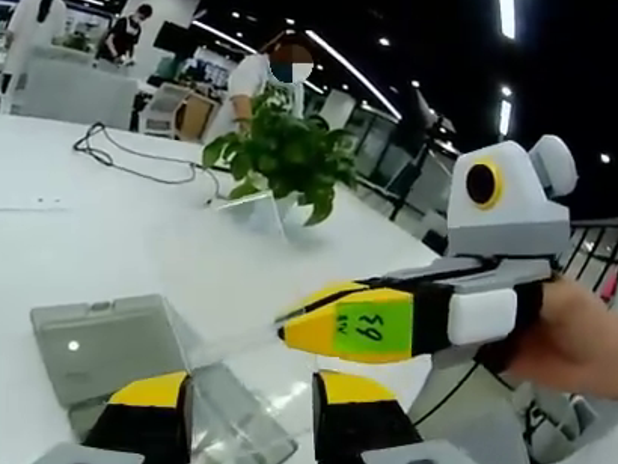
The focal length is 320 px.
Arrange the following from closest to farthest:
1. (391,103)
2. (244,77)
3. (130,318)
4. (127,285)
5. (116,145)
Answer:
1. (130,318)
2. (127,285)
3. (116,145)
4. (244,77)
5. (391,103)

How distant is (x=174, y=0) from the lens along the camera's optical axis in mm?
3951

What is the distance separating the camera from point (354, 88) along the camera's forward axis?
5.36 metres

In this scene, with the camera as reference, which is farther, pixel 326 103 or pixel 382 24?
pixel 326 103

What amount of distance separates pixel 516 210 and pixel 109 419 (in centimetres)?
19.3

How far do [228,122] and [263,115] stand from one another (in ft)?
3.34

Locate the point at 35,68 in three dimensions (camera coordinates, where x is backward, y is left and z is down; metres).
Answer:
(-0.640, 0.855, -0.555)

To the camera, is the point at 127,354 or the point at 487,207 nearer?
the point at 487,207

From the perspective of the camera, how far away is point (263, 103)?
0.71 metres

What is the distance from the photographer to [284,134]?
2.190 ft

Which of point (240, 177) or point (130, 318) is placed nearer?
point (130, 318)

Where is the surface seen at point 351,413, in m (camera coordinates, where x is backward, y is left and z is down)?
(-0.077, -0.014, 0.049)

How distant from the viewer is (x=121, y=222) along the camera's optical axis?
479 millimetres

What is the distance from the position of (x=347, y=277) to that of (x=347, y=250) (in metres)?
0.19

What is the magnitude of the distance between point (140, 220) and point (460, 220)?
0.52 meters

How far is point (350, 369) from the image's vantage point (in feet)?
1.47

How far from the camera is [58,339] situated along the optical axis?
210mm

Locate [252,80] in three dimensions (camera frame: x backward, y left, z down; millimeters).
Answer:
(-1471, 262, -773)

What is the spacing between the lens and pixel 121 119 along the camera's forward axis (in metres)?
1.02

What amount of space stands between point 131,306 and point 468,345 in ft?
1.06

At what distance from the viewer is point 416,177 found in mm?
2142

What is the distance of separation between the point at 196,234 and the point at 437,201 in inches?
208.77

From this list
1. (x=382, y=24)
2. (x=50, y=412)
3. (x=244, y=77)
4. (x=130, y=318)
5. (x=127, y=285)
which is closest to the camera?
(x=50, y=412)
